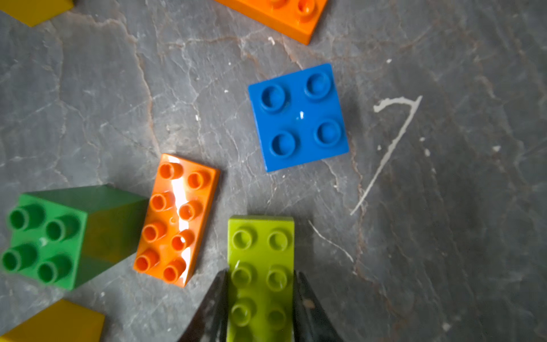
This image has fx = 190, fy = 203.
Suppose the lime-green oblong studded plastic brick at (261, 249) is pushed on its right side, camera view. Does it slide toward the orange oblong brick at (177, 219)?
yes
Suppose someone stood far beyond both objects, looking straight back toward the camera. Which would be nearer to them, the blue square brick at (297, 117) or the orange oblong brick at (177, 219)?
the orange oblong brick
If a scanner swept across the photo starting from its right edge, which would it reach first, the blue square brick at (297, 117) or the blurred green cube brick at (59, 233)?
the blue square brick
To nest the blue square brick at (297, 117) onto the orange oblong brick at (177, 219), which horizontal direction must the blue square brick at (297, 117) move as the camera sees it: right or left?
left
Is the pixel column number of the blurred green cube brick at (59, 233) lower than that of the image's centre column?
yes
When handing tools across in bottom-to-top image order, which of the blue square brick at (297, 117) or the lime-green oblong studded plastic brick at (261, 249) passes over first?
the lime-green oblong studded plastic brick
